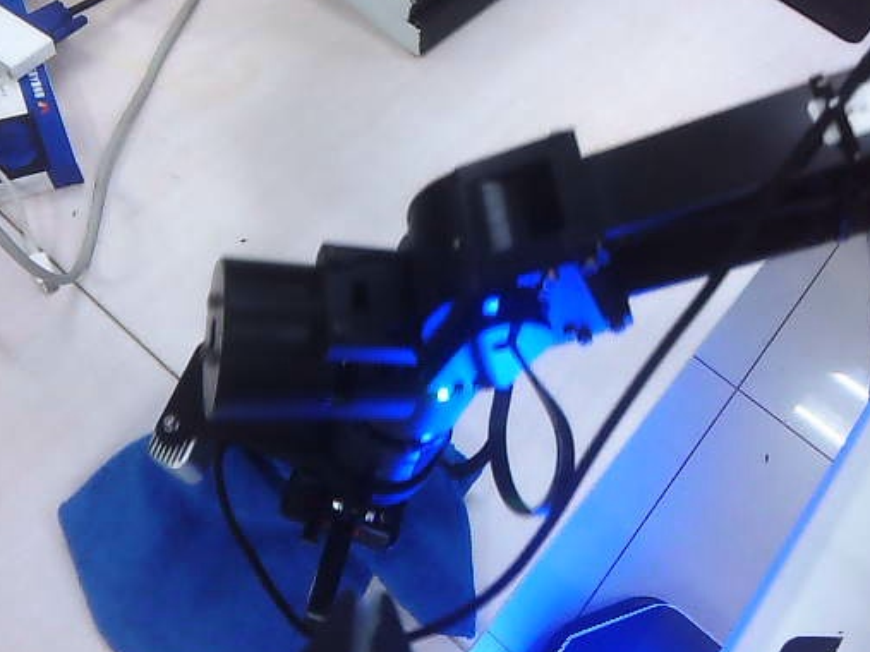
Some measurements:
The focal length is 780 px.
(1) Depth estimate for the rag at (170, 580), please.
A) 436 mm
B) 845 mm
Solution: A) 436 mm
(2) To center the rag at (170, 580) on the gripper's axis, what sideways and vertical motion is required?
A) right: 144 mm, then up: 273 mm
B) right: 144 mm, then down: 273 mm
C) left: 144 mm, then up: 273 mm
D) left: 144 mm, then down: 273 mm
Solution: D) left: 144 mm, then down: 273 mm
